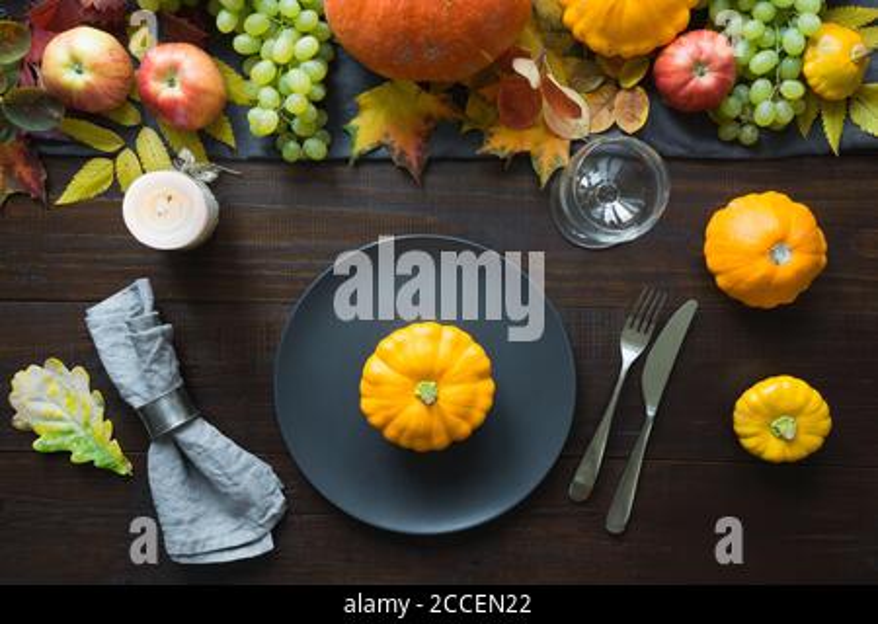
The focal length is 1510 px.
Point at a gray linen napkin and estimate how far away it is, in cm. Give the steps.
Location: (192, 453)
Endpoints: (110, 297), (242, 558)
Size in pixels = sqrt((242 - 110)^2 + (558 - 297)^2) = 292 px
Physical size: about 26.3 cm
Distance from the camera = focal length * physical size / size in pixels = 1510 * 26.3 / 292 = 136.0 cm
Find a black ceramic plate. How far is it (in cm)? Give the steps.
Location: (400, 470)
Endpoints: (276, 389), (564, 439)
Size in pixels = sqrt((564 - 276)^2 + (439 - 389)^2) = 292 px
Physical size: about 26.4 cm
Distance from the camera = focal length * physical size / size in pixels = 1510 * 26.4 / 292 = 136.5 cm
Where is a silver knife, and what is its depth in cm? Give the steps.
Location: (652, 400)
Endpoints: (613, 533), (687, 301)
Size in pixels = sqrt((687 - 613)^2 + (533 - 301)^2) = 244 px
Physical size: about 22.0 cm
Distance from the camera = focal length * physical size / size in pixels = 1510 * 22.0 / 244 = 136.1 cm
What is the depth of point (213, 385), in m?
1.376
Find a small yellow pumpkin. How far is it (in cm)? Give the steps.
Location: (426, 387)
Endpoints: (361, 408), (490, 365)
Size in pixels = sqrt((490 - 361)^2 + (408 - 365)^2) = 136 px
Physical size: about 11.5 cm
Distance from the camera = focal length * physical size / size in pixels = 1510 * 11.5 / 136 = 127.7 cm
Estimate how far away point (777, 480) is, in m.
1.372
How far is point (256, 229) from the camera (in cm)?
137.4
